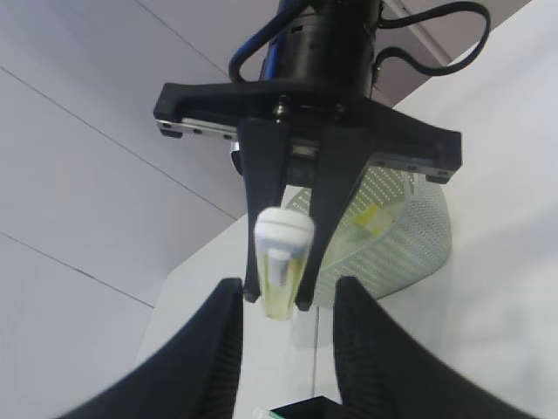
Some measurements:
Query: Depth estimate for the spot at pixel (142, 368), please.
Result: 76 millimeters
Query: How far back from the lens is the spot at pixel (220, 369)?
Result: 86 millimeters
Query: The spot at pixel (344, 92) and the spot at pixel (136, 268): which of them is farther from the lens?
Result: the spot at pixel (136, 268)
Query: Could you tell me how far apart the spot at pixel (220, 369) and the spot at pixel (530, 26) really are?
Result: 606 millimeters
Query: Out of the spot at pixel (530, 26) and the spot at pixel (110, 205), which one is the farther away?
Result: the spot at pixel (110, 205)
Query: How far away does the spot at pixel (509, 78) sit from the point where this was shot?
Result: 517 millimeters
